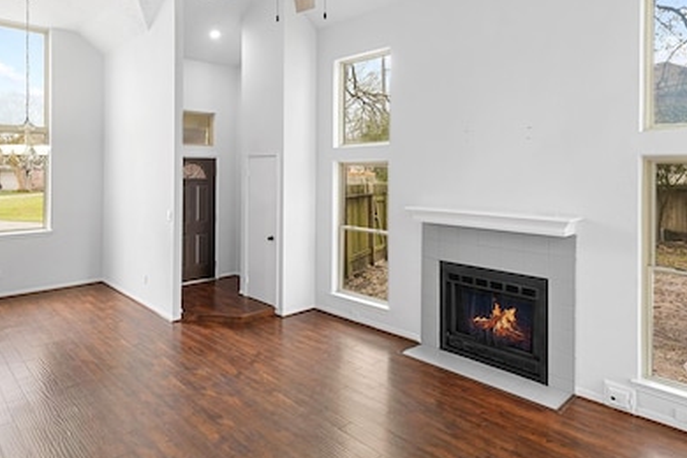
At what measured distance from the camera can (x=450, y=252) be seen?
506 centimetres

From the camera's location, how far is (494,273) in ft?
15.8

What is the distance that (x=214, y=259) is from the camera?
7.61 m

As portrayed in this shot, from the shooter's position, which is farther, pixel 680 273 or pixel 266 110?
pixel 266 110

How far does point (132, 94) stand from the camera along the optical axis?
6.01 meters

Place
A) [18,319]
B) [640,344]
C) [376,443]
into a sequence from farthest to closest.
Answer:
[18,319] > [640,344] > [376,443]

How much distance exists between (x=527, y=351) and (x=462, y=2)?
326cm

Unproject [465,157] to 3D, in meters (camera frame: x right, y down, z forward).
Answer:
(1.14, -0.71, 4.85)

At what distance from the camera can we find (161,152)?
5.50 meters

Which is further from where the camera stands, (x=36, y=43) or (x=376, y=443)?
(x=36, y=43)

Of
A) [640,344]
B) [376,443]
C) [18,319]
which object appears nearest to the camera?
[376,443]

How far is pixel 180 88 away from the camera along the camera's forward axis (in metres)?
5.28

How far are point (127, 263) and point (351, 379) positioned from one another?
12.3 ft

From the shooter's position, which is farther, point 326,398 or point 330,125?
point 330,125

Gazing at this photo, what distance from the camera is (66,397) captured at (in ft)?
12.2

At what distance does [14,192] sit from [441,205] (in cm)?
567

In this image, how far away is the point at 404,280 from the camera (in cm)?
546

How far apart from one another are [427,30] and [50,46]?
17.2 feet

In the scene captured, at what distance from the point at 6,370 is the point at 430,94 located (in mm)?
4806

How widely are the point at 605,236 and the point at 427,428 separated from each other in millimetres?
2024

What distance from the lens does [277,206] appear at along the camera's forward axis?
19.5 feet

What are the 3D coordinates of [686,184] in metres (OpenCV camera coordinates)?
(2.43, -0.36, 3.95)

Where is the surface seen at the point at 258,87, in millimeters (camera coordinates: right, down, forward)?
(-1115, -1845, 6002)
